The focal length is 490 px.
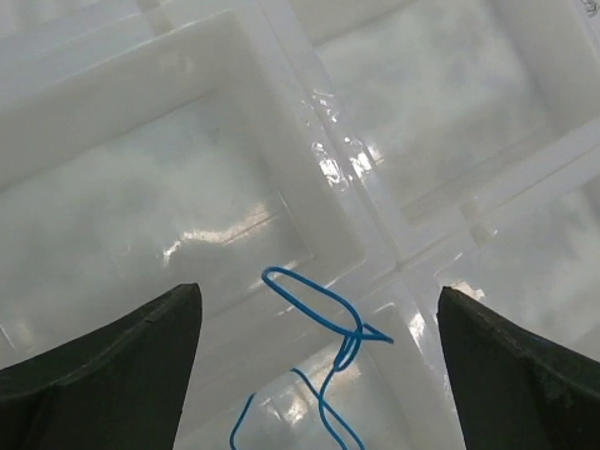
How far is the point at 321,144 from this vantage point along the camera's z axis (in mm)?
180

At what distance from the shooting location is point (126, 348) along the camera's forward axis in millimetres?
95

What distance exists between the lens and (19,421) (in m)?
0.062

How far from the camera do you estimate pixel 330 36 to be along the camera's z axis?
0.863 feet

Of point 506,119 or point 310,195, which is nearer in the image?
point 310,195

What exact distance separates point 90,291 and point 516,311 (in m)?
0.227

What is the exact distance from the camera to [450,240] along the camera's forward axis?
0.187m

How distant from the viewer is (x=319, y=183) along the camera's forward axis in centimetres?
18.0

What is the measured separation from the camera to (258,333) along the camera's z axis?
0.559 ft

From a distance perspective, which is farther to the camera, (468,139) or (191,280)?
(468,139)

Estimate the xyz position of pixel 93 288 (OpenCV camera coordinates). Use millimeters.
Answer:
(-97, 30, 233)

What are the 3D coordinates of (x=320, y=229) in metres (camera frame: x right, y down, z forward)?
(0.009, 0.002, 0.210)

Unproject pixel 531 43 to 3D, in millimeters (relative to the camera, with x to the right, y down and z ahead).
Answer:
(136, -107, 283)

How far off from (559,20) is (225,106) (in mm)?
185

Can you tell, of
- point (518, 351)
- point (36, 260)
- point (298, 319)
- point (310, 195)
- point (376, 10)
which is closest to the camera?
point (518, 351)

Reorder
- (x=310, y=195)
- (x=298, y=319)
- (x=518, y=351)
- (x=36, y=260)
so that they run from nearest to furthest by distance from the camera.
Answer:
1. (x=518, y=351)
2. (x=298, y=319)
3. (x=310, y=195)
4. (x=36, y=260)

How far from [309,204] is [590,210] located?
190 millimetres

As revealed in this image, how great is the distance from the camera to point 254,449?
24.1 cm

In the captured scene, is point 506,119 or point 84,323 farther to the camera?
point 506,119

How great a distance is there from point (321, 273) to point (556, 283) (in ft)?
0.579

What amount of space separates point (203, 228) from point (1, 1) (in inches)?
5.55

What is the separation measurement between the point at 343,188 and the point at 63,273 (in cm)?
14.1

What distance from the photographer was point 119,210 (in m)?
0.238
